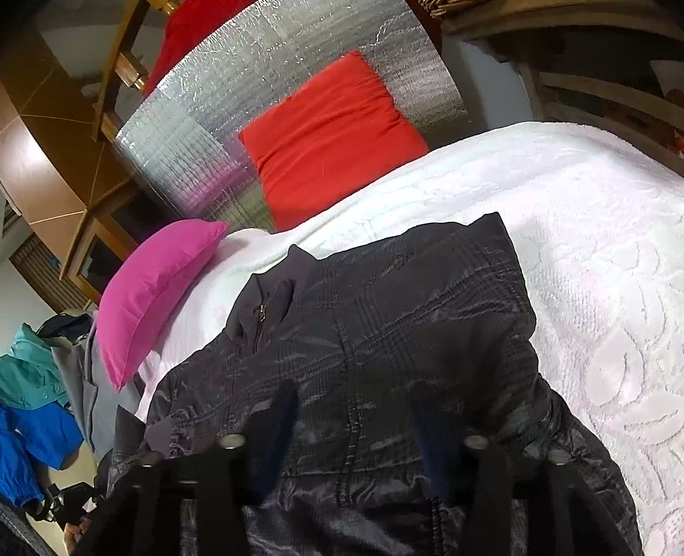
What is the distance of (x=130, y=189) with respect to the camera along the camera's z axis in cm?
78.1

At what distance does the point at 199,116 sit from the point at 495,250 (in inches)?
33.92

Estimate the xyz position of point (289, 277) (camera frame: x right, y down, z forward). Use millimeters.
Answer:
(-69, -2, 378)

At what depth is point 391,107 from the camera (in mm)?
569

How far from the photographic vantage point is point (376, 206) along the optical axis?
0.433 meters

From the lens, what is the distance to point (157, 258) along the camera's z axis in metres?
0.458

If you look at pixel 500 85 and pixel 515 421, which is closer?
pixel 515 421

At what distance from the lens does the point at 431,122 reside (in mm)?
688

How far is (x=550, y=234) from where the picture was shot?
0.208m

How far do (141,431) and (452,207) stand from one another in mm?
555

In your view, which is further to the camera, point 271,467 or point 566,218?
point 566,218

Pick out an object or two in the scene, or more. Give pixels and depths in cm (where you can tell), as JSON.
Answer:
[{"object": "dark jacket", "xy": [369, 355], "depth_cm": 19.9}, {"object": "white bedspread", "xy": [603, 261]}, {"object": "silver panel", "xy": [232, 101], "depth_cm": 66.7}, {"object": "red cushion", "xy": [331, 129], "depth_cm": 59.4}]

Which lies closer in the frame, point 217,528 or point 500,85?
point 217,528

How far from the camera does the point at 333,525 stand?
0.124 meters

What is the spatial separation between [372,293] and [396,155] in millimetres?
416

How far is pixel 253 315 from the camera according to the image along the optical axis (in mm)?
365

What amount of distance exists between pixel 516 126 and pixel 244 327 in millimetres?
567

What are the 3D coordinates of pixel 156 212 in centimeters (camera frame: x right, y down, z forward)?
(-66.7, -25.5, 86.6)
